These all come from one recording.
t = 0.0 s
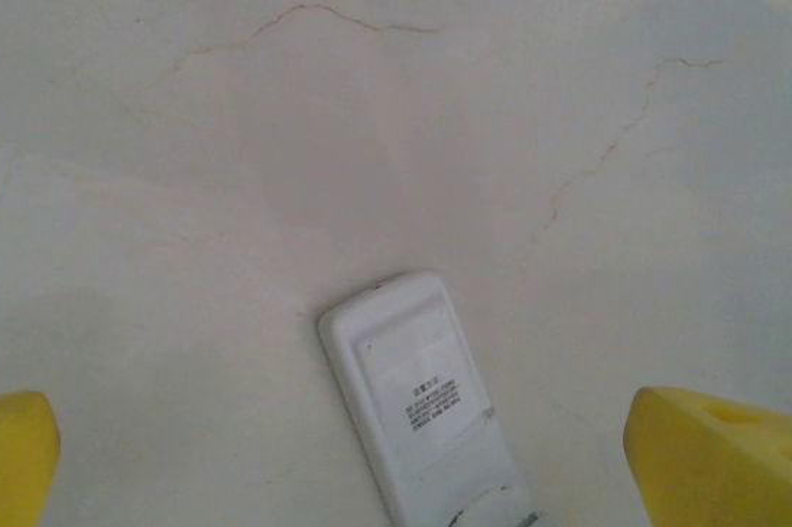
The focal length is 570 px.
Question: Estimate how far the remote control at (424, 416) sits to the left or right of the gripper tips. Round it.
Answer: right by 0.03 m

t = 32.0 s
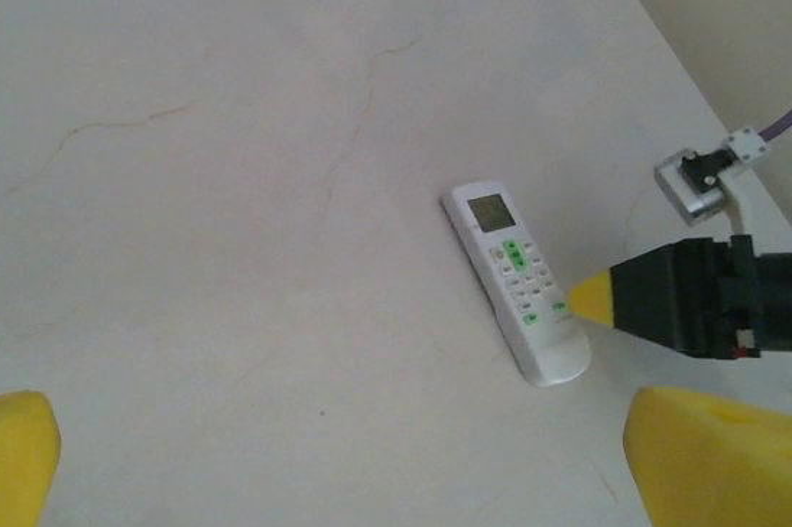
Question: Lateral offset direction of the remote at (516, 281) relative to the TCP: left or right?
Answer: right

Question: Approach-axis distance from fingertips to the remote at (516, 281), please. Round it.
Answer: 0.26 m

